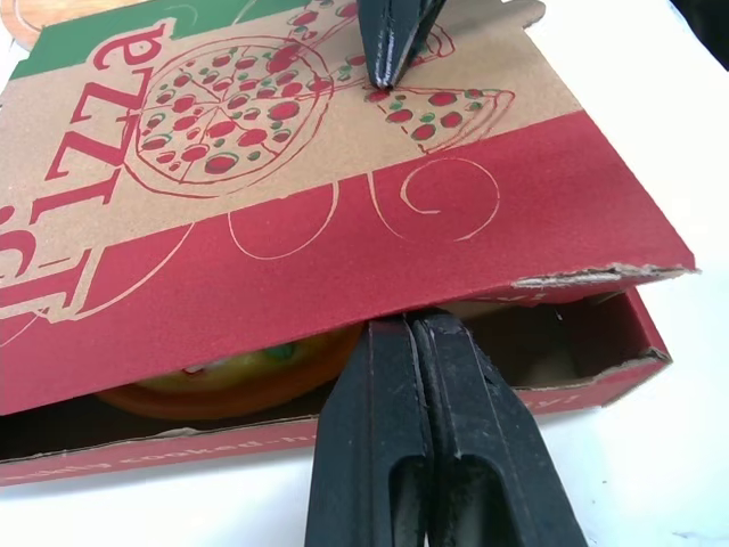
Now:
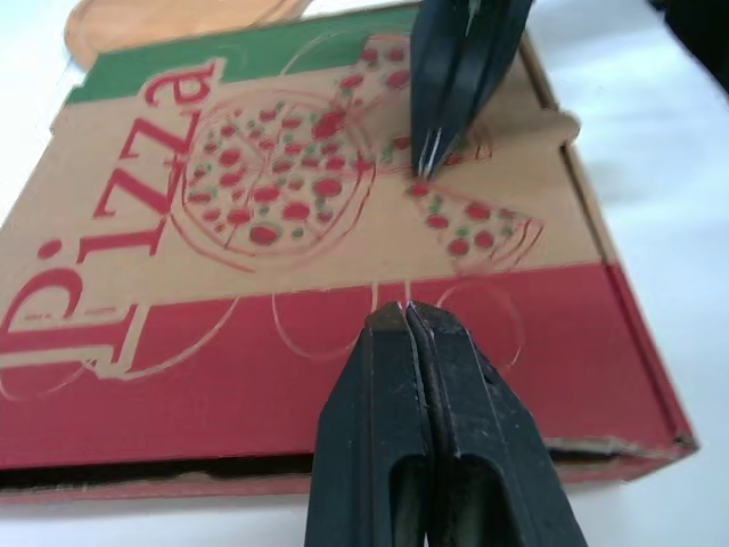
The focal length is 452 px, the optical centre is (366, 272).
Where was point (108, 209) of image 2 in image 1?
[61, 170]
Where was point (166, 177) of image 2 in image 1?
[120, 131]
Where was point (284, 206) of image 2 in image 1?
[240, 136]
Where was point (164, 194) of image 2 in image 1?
[118, 147]
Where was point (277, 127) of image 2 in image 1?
[231, 69]
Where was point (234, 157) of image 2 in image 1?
[188, 103]
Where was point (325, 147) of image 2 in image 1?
[281, 78]
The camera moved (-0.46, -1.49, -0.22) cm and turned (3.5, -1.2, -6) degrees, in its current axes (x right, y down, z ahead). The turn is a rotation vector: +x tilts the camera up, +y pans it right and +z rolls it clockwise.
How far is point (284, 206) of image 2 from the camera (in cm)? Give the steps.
Match in image 1: (240, 136)
Lens distortion: small
Corrected for the turn = (240, 136) rotated by (-3.5, 1.2, 6) degrees = (265, 155)
Disparity in y = 155 − 206 = -51 px
Pixels from centre = 155 − 272 = -117 px
Depth = (focal length × move down − pixels from centre × move ahead) / disparity = (452 × (-1.49) − (-117) × (-0.22)) / (-51) = (-673.48 − 25.74) / (-51) = -699.22 / (-51) = 13.7 cm
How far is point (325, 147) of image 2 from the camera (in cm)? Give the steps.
Match in image 1: (281, 78)
Lens distortion: small
Corrected for the turn = (281, 78) rotated by (-3.5, 1.2, 6) degrees = (311, 103)
Disparity in y = 103 − 147 = -44 px
Pixels from centre = 103 − 272 = -169 px
Depth = (focal length × move down − pixels from centre × move ahead) / disparity = (452 × (-1.49) − (-169) × (-0.22)) / (-44) = (-673.48 − 37.18) / (-44) = -710.66 / (-44) = 16.2 cm
